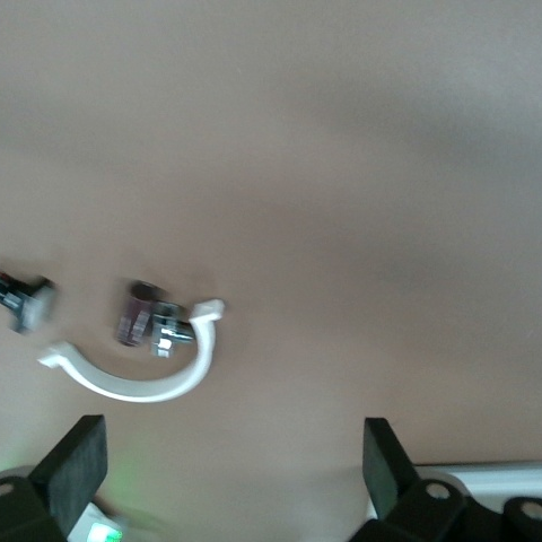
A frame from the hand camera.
Input: Advance the TCP 10 centimeters along its approach direction: would it remain short of the white curved clamp?
[1] Yes
[2] No
Output: [1]
Input: Does the end effector need a leftward or rightward shift to align with the white curved clamp?
[1] left
[2] right
Output: [1]
